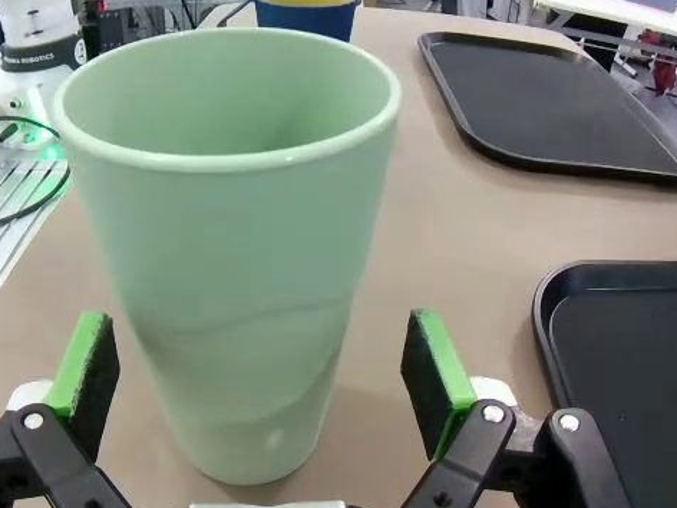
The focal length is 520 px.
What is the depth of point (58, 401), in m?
0.097
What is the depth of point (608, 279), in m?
0.280
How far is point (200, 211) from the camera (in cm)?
9.8
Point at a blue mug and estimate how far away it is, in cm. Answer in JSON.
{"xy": [311, 9], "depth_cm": 35.2}
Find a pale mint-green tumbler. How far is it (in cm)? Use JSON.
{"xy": [245, 181], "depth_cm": 9.4}
